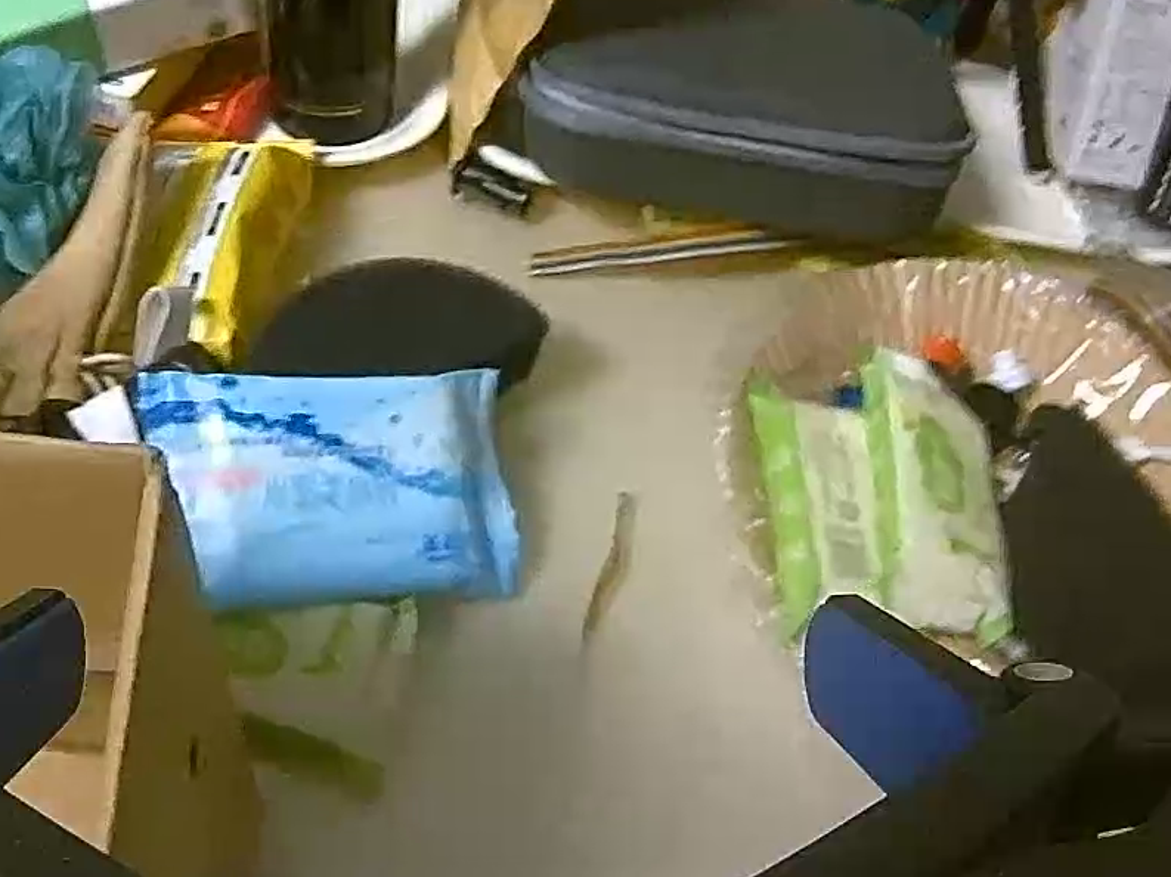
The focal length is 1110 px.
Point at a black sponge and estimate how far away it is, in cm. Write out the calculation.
Pixel: (405, 316)
Edge pixels: (277, 313), (548, 330)
Span in the image = √((548 - 277)² + (330 - 313)²) = 272 px
Physical span ≈ 10.2 cm
Depth = focal length · physical span / span in the image = 1110 · 10.2 / 272 = 41.6 cm
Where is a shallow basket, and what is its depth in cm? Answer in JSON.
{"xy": [1117, 328], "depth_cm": 43.1}
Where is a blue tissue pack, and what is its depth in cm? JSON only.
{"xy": [341, 476], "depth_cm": 35.7}
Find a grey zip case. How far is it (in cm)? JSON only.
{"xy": [740, 115], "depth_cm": 45.2}
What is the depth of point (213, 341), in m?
0.408
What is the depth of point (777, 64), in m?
0.472
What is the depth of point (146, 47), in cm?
51.7
